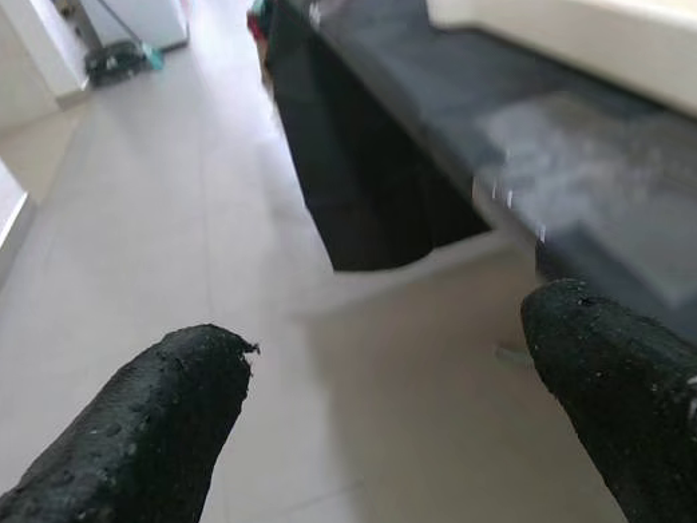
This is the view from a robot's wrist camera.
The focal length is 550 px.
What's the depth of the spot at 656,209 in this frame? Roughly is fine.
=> about 19cm
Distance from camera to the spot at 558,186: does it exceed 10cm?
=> yes
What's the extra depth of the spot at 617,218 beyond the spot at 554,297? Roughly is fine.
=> about 10cm
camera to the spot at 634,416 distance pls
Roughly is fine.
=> about 7cm
